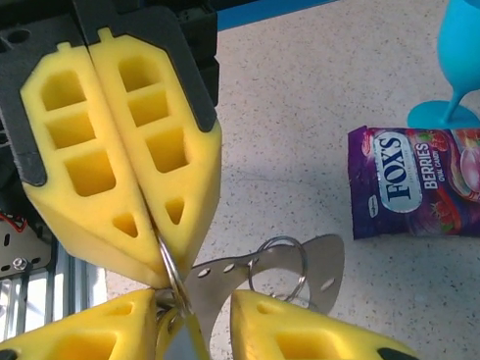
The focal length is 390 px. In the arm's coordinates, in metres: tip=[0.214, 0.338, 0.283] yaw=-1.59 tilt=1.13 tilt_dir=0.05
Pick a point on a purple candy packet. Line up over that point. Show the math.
Purple candy packet: at (419, 182)
Going straight down, the gripper lands at: (193, 309)
Error right in the picture ≈ 0.187 m
Error up in the picture ≈ 0.183 m
Picture right, in the arm's axes = (cos(yaw), sin(yaw)) = (cos(-1.59), sin(-1.59)) = (-0.019, -1.000)
Picture up, in the arm's axes = (-sin(yaw), cos(yaw)) = (1.000, -0.019)
Move = error right * picture right + error up * picture up = 0.187 * (-0.019, -1.000) + 0.183 * (1.000, -0.019) = (0.179, -0.190) m
New position = tip + move = (0.214, 0.338) + (0.179, -0.190) = (0.393, 0.148) m
Length of the move = sqrt(0.179^2 + (-0.190)^2) = 0.261 m
Lined up before the move (within 0.02 m)? 0.261 >= 0.02, so no
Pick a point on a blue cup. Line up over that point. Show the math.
Blue cup: at (467, 44)
Going straight down, the gripper lands at: (193, 309)
Error right in the picture ≈ 0.217 m
Error up in the picture ≈ 0.247 m
Picture right, in the arm's axes = (cos(yaw), sin(yaw)) = (cos(-1.59), sin(-1.59)) = (-0.019, -1.000)
Picture up, in the arm's axes = (-sin(yaw), cos(yaw)) = (1.000, -0.019)
Move = error right * picture right + error up * picture up = 0.217 * (-0.019, -1.000) + 0.247 * (1.000, -0.019) = (0.243, -0.222) m
New position = tip + move = (0.214, 0.338) + (0.243, -0.222) = (0.457, 0.116) m
Length of the move = sqrt(0.243^2 + (-0.222)^2) = 0.329 m
Lined up before the move (within 0.02 m)? 0.329 >= 0.02, so no
